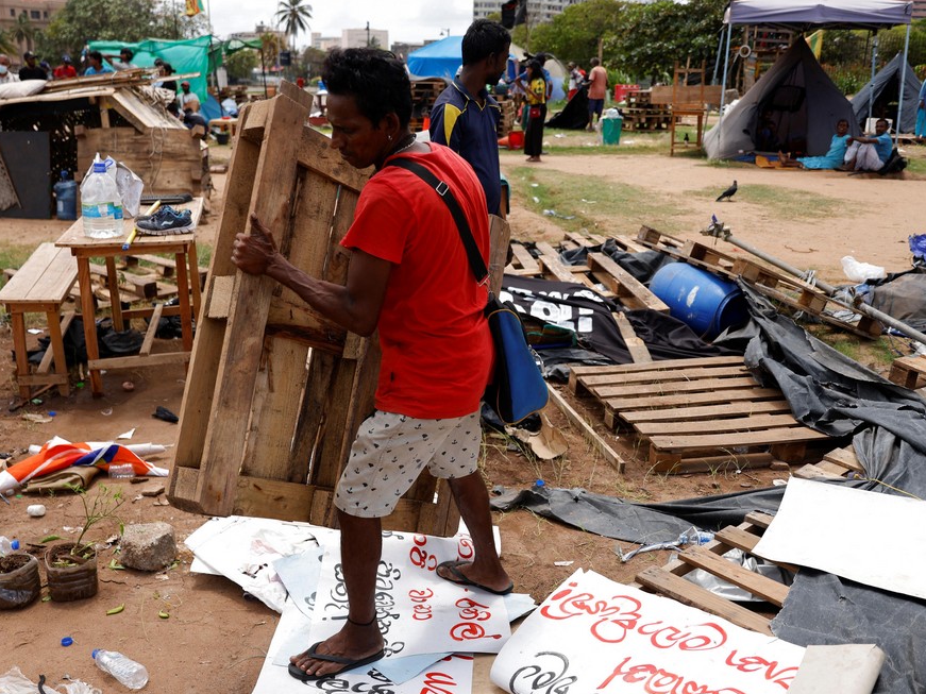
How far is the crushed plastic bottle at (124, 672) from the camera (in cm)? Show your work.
Edges: (92, 653), (147, 683)
True size ~ 21.1 cm
Apparent size = sqrt((147 - 92)**2 + (683 - 653)**2) = 63 px
Focal length ~ 860 px
Depth = focal length * true size / apparent size = 860 * 21.1 / 63 = 288.0 cm
